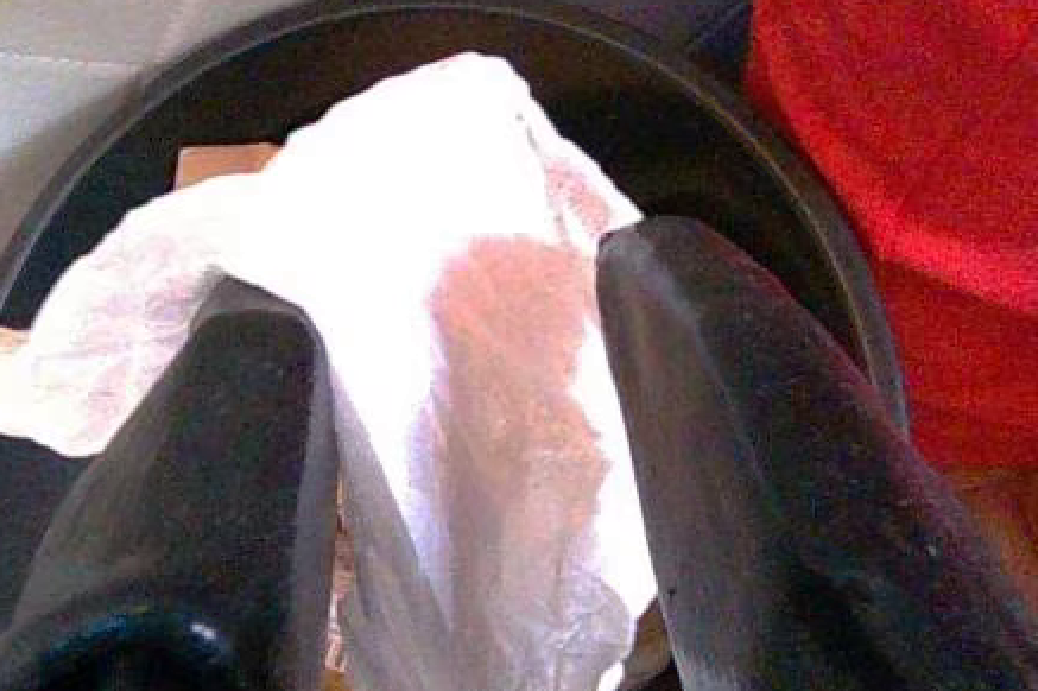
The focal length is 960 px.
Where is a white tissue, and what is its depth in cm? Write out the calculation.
Position in the image: (421, 319)
Opposite edges: (188, 189), (631, 649)
Span in the image = sqrt((631 - 188)**2 + (649 - 189)**2) = 639 px
Real span ~ 7.0 cm
Distance from the camera = focal length * real span / span in the image = 960 * 7.0 / 639 = 10.5 cm
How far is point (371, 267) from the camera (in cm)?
9.9
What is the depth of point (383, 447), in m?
0.095
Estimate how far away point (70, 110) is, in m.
0.332
